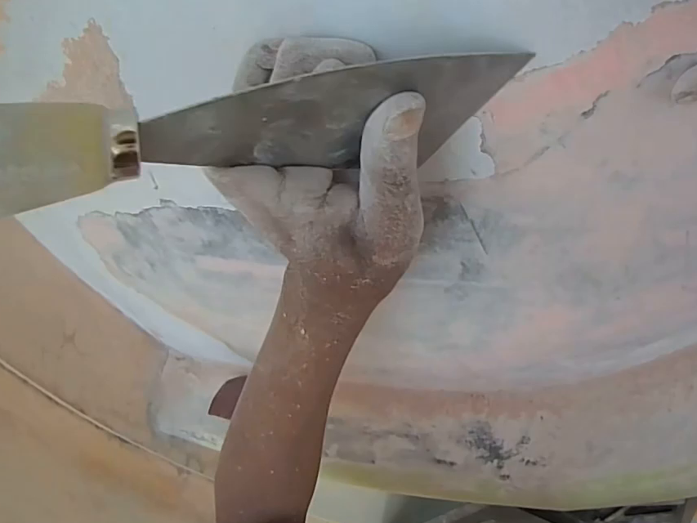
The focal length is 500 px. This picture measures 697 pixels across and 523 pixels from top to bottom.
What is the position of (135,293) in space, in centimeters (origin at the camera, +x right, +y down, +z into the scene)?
(-23.7, 4.0, 52.0)

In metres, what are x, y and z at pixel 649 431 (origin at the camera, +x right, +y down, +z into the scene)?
(0.185, 0.118, 0.270)

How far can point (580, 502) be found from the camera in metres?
0.304

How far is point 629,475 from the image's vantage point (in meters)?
0.271

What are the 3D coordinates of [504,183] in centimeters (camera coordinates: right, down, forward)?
(6.5, -3.3, 20.2)

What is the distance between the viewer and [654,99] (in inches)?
5.57

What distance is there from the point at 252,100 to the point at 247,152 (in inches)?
0.97

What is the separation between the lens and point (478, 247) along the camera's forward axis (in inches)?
9.68

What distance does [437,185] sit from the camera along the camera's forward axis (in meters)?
0.216

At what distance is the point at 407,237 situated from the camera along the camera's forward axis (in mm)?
175

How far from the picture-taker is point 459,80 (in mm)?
146

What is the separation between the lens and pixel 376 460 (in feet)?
1.418

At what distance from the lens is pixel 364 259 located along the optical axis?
18.3 cm
